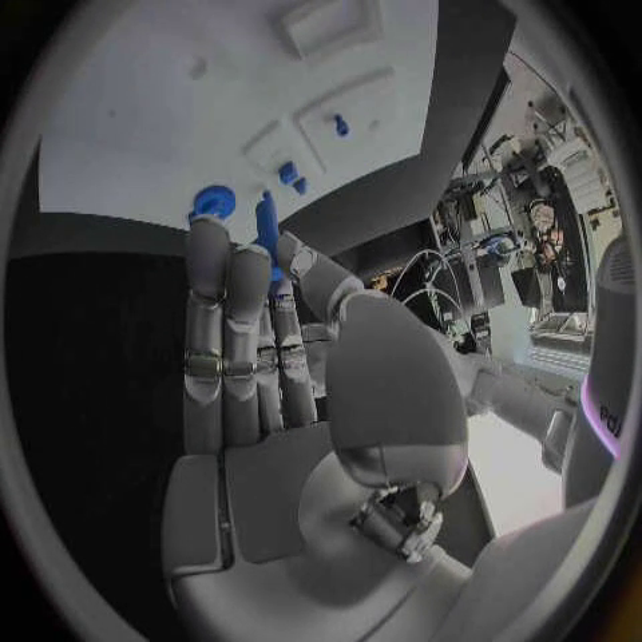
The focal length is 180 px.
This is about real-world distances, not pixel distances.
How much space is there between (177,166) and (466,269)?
4.824 ft

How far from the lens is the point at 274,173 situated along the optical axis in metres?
0.216

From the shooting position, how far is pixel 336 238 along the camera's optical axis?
0.559 meters

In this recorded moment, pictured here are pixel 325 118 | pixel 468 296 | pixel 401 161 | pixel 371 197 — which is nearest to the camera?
pixel 325 118

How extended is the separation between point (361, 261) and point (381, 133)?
1322 mm

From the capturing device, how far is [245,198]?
0.245m

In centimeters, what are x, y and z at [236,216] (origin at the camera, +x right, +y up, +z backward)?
(-13.7, 14.4, -27.5)

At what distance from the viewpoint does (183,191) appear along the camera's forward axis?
0.176 m

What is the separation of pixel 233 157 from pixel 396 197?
373mm

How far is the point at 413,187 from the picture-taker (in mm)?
343

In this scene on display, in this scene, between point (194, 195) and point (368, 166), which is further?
point (368, 166)

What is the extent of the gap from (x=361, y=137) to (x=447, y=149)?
192mm

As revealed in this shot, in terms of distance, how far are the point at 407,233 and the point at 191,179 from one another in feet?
4.816

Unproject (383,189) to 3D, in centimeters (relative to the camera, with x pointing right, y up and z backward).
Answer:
(14.6, 22.7, -33.6)

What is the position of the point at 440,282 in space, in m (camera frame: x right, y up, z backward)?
(0.965, 0.231, -1.185)

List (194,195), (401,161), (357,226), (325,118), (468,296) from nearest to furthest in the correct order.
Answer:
(325,118) < (194,195) < (401,161) < (357,226) < (468,296)

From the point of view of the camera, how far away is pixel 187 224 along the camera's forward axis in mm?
235

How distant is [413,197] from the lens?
0.389m

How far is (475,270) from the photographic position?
0.899 meters

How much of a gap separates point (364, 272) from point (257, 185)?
4.404 ft

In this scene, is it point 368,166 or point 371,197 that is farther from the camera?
point 371,197

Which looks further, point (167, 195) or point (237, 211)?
point (237, 211)

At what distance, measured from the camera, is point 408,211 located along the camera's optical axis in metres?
0.472
